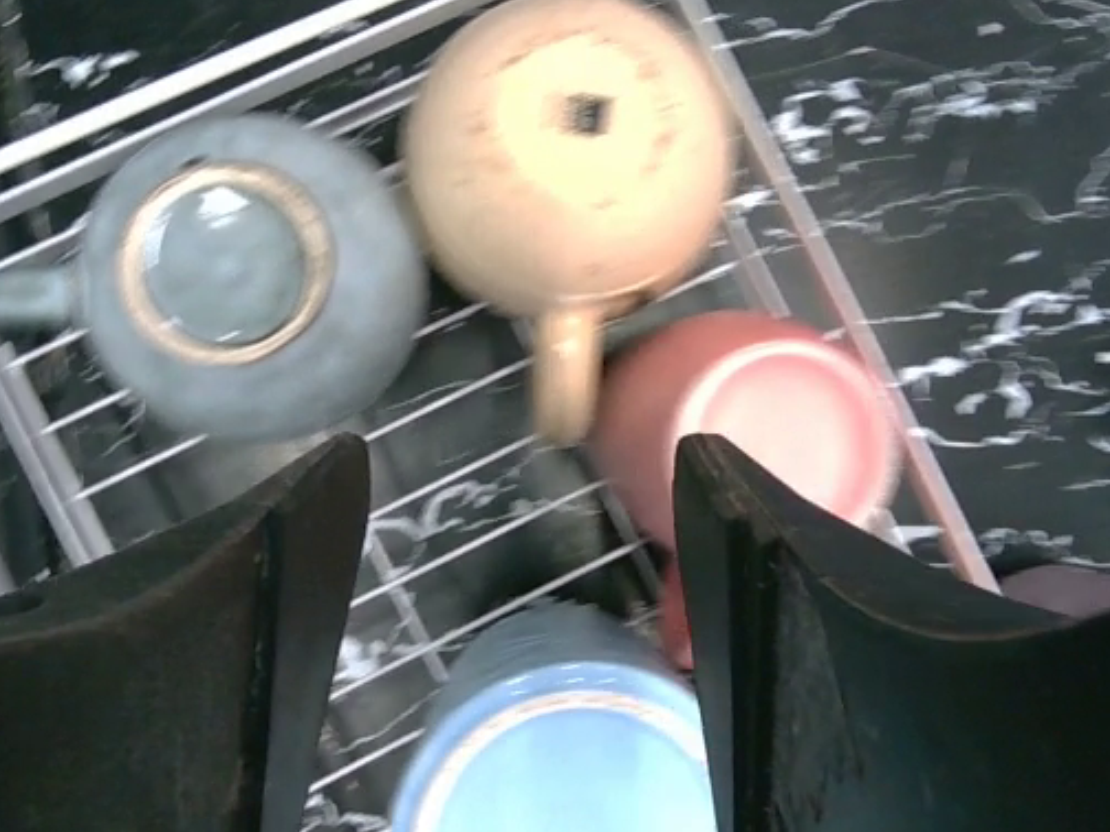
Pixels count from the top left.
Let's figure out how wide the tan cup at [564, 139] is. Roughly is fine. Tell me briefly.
Somewhere near 9 cm.
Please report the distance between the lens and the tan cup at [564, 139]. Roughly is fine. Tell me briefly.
Approximately 23 cm.
